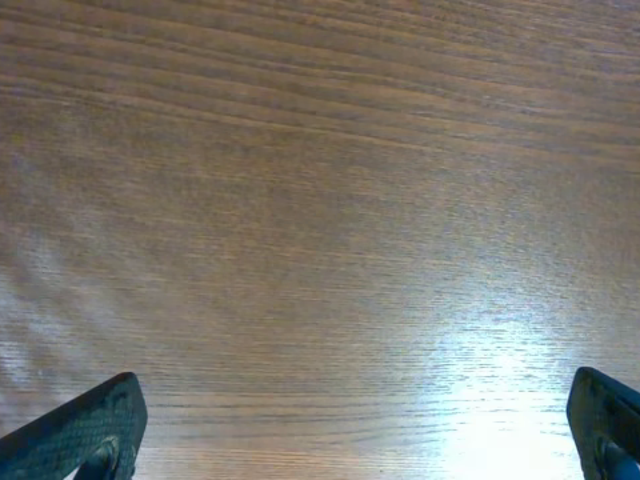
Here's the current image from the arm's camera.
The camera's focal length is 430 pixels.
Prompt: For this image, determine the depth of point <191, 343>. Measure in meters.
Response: 0.221

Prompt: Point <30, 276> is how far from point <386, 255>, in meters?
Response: 0.163

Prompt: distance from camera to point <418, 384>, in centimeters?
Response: 23.2

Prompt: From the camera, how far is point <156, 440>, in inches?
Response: 9.5

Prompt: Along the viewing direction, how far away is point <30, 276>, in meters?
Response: 0.207

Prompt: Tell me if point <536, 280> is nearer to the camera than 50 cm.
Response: Yes.

